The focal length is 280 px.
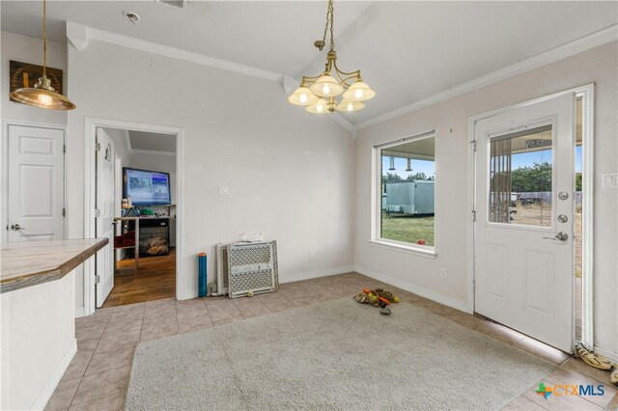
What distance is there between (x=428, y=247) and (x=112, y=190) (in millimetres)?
4441

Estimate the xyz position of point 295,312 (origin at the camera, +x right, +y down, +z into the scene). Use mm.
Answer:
(-146, 1197, 3098)

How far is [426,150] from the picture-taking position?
386 cm

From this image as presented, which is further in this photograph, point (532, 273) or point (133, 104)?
point (133, 104)

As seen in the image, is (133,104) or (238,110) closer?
(133,104)

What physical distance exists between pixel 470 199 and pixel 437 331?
4.80 ft

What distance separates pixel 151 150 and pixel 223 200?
4.28 metres

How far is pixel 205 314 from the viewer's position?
3053 millimetres

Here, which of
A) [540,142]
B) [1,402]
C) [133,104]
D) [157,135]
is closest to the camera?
[1,402]

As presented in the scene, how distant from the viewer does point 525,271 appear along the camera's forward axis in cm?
260

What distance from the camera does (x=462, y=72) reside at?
298cm

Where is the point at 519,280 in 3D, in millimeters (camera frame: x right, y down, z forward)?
(2018, 716, 2641)

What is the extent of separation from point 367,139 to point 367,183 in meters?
0.74

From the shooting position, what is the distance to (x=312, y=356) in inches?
87.0

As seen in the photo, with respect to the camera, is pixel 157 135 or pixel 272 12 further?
pixel 157 135

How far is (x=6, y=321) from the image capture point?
1335 millimetres

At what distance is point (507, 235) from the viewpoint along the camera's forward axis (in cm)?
275

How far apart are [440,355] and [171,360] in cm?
214

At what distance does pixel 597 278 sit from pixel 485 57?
2.18 metres

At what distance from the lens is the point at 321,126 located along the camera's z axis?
14.8ft

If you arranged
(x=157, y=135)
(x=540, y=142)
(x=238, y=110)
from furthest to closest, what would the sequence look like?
(x=157, y=135) > (x=238, y=110) > (x=540, y=142)

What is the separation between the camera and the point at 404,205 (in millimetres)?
4246

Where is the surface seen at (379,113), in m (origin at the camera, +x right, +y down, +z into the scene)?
(1.08, -1.40, 4.20)
